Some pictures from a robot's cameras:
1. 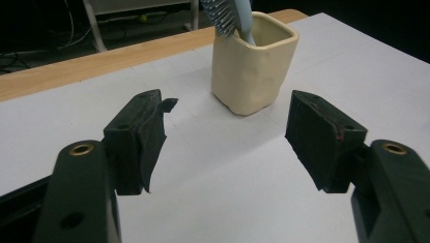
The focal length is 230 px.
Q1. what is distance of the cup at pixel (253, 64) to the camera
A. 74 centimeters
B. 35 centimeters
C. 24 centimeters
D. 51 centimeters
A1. C

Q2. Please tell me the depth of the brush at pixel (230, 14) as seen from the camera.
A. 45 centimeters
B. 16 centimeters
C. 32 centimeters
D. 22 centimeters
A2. D

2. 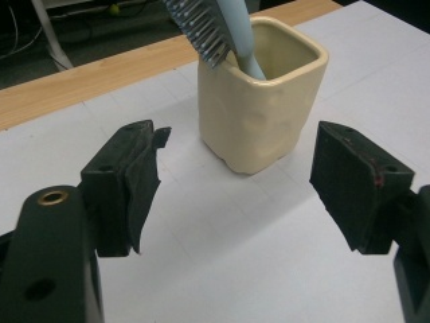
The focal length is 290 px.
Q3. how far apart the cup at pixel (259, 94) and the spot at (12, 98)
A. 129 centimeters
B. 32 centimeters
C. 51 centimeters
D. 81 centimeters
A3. B

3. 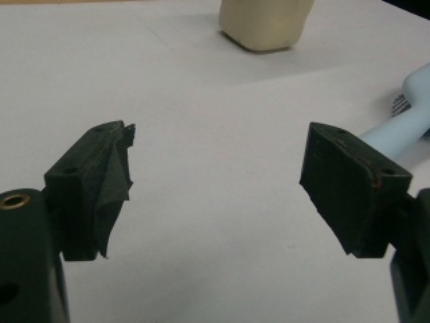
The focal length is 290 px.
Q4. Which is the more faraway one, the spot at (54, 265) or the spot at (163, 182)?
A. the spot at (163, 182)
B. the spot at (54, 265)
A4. A

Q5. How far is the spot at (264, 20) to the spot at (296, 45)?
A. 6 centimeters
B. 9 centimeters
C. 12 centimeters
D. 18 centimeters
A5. B

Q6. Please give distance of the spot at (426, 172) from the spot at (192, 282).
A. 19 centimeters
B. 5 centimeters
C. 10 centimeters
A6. A

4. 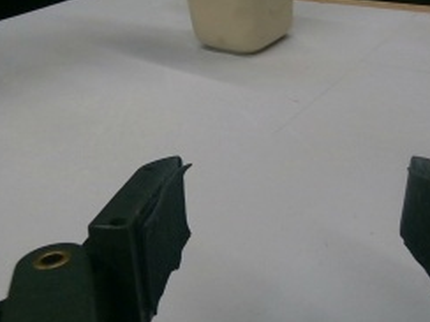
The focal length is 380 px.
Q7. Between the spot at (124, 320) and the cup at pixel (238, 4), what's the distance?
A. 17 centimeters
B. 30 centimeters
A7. B

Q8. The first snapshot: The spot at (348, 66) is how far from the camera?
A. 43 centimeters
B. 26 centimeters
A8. A

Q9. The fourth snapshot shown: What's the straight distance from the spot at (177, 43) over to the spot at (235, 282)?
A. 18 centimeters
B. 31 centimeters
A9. B

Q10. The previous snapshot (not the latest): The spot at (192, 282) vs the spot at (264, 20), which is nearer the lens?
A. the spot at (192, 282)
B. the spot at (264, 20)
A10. A

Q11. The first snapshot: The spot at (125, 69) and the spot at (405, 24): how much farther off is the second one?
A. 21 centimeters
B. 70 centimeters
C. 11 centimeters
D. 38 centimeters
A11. A

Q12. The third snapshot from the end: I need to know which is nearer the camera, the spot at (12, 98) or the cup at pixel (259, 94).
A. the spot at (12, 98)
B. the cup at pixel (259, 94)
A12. B

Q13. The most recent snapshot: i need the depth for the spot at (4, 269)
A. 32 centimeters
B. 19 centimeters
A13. B

